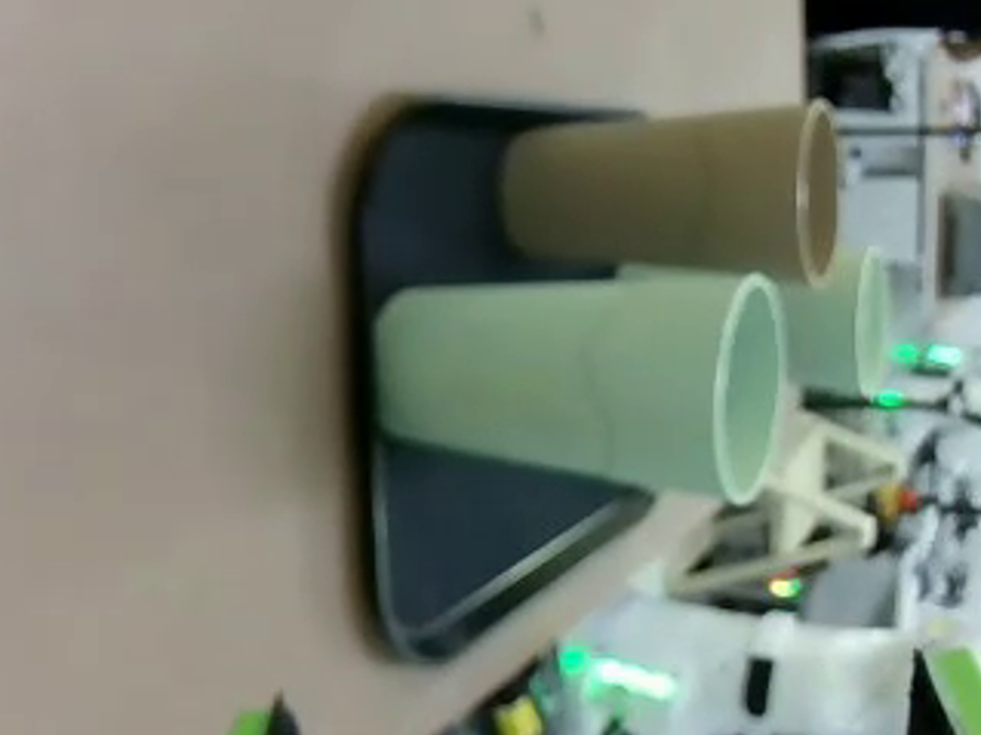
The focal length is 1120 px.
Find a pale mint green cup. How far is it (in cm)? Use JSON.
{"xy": [616, 379], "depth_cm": 40.6}
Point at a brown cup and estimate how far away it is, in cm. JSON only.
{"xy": [724, 192], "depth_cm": 48.9}
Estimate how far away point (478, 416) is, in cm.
44.2
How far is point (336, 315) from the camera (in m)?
0.453
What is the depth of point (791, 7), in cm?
105.6
